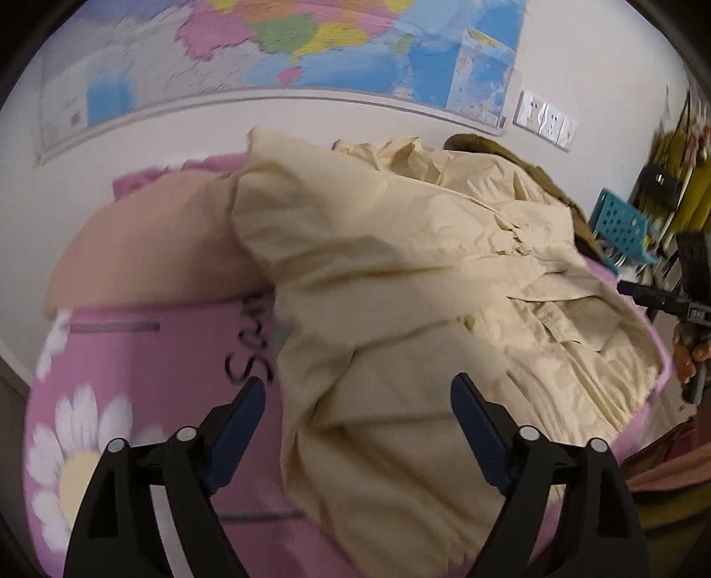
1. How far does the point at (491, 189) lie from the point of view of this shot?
36.6 cm.
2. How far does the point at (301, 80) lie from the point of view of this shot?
29.9 cm.
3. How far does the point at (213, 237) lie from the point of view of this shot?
23.5 cm.
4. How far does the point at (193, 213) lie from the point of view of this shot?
24.7 cm.
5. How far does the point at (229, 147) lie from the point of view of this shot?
35.0 cm.
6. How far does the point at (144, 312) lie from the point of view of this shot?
20.0 cm.
